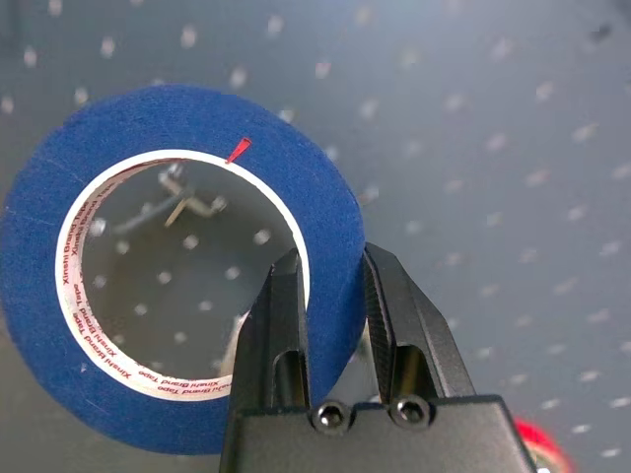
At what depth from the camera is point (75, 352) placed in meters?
0.131

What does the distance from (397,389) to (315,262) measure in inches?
1.94

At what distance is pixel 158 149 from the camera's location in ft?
0.390

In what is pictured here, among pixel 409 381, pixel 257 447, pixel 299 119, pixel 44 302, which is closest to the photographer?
pixel 257 447

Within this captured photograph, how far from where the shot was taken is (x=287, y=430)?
0.066 meters

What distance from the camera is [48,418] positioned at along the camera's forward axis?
289 mm

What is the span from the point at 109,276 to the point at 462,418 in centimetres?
23.2

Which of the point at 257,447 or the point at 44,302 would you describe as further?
the point at 44,302

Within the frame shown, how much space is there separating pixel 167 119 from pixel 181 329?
0.174 metres

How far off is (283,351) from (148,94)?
0.084 metres

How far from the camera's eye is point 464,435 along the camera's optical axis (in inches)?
2.44

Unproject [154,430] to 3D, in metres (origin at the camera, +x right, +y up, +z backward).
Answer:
(-0.054, -0.067, -0.134)

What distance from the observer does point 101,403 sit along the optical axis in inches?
5.21

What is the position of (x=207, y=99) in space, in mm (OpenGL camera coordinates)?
(-31, 41, -116)

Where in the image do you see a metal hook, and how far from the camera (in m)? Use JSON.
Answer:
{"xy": [186, 205], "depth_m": 0.222}

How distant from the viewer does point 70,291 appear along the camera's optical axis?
0.129 meters

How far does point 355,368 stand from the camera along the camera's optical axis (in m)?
0.258

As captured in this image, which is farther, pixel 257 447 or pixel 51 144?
pixel 51 144
